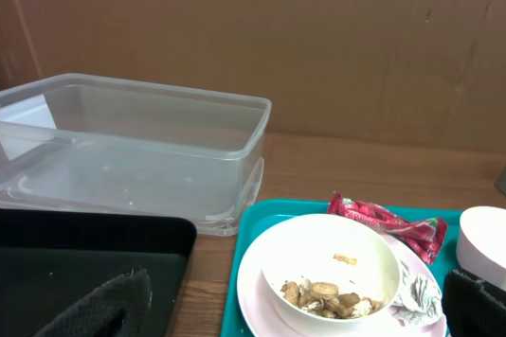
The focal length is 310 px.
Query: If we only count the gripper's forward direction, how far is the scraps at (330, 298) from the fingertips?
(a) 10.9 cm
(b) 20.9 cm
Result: a
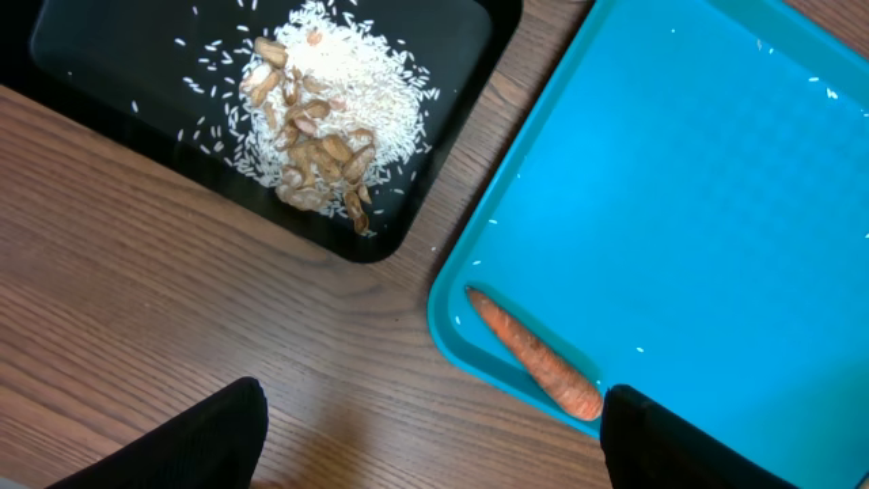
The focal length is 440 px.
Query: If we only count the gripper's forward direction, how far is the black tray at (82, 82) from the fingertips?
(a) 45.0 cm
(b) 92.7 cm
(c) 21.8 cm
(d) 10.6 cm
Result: c
